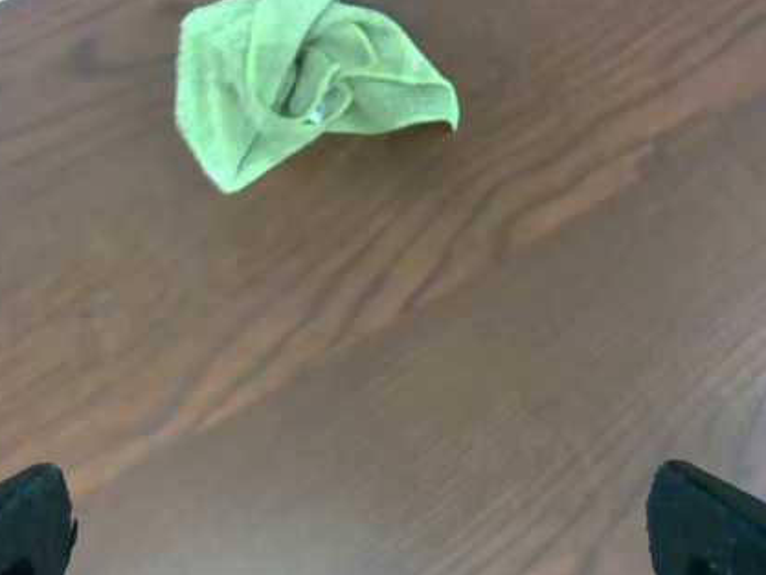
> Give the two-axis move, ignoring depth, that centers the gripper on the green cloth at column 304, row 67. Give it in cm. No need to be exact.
3 to the left, 5 up
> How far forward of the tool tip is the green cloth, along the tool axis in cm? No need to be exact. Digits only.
30
